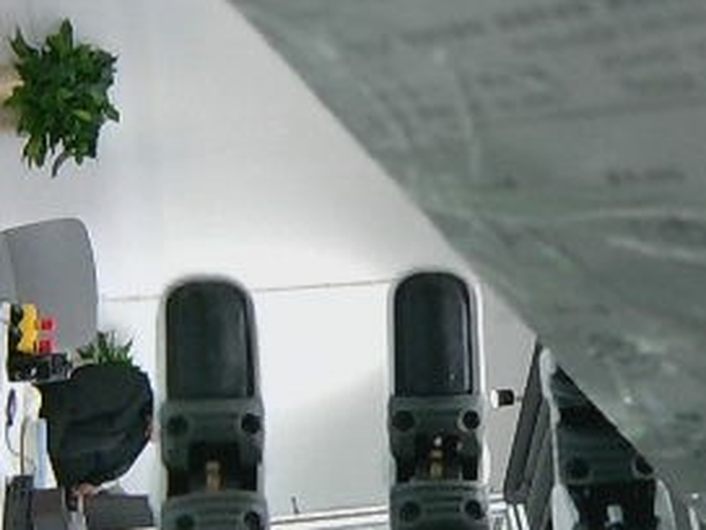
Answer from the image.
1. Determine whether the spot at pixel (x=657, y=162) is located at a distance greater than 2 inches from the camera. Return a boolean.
True
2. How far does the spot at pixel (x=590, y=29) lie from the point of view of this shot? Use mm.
It's about 108 millimeters away.
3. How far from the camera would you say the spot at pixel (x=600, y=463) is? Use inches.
The depth is 7.7 inches.
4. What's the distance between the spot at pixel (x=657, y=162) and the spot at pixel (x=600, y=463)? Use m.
roughly 0.092 meters
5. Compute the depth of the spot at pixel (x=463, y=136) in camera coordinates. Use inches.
Somewhere near 5.1 inches.
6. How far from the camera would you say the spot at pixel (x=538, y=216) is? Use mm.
The camera is 133 millimeters from the spot at pixel (x=538, y=216).
